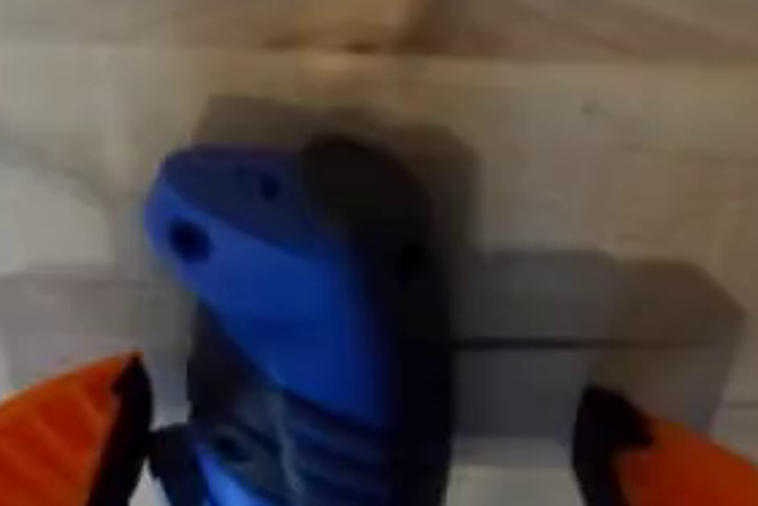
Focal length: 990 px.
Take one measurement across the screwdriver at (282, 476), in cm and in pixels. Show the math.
Actual span ≈ 6.0 cm
Edges: (161, 480), (448, 471)
Span in the image = √((448 − 161)² + (480 − 471)²) = 287 px
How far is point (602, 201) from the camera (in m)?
0.179
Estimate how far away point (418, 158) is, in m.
0.175
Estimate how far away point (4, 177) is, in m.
0.180
